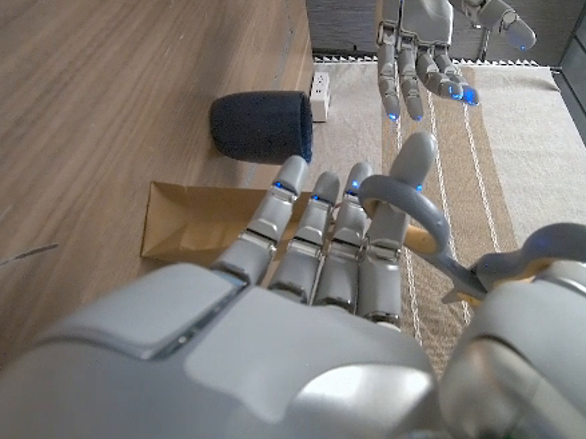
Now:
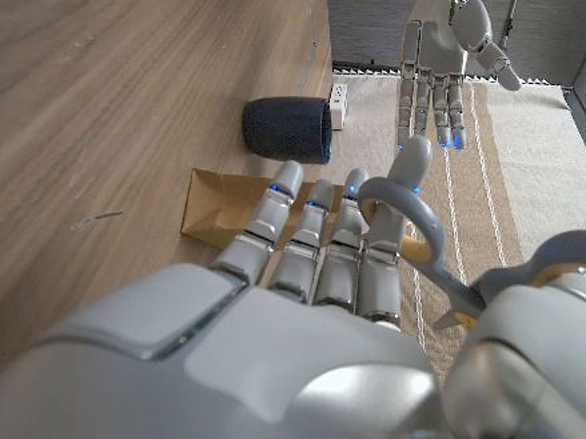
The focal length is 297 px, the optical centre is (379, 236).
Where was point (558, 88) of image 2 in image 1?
[547, 69]
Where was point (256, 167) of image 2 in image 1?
[231, 173]
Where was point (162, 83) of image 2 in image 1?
[100, 84]
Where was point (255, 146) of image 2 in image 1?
[228, 148]
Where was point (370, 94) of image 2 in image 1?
[354, 82]
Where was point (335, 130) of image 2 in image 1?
[319, 122]
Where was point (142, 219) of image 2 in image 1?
[86, 249]
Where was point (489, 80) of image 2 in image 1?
[476, 63]
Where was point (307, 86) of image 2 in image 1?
[285, 76]
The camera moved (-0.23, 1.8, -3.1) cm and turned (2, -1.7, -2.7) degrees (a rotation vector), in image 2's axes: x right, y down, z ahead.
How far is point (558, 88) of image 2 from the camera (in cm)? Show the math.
Match in image 1: (547, 69)
Lens distortion: small, but non-square pixels can throw off triangulation
Estimated depth ≈ 111.9 cm
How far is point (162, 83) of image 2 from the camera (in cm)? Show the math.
Match in image 1: (100, 84)
Lens distortion: small, but non-square pixels can throw off triangulation
Estimated depth ≈ 24.4 cm
